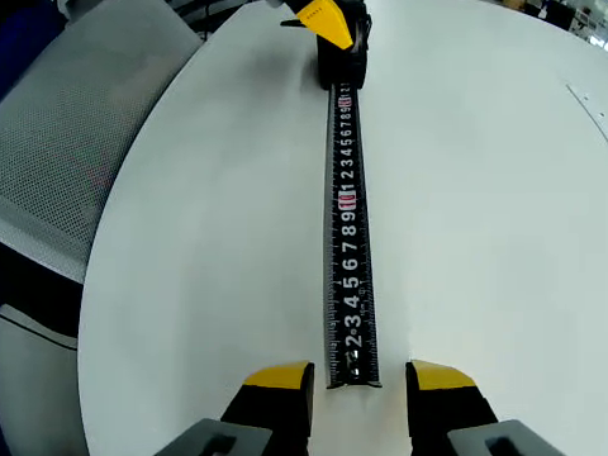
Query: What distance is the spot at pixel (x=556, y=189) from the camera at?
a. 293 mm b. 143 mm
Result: b
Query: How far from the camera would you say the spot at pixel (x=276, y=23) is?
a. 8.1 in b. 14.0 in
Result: b
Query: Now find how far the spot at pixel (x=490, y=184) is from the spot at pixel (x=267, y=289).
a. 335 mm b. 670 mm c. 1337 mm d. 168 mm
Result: d
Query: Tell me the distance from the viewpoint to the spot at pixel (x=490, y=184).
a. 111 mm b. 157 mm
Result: b
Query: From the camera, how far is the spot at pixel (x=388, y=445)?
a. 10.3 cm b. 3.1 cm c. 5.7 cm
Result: a
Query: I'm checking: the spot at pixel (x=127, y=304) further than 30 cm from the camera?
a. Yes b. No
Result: b
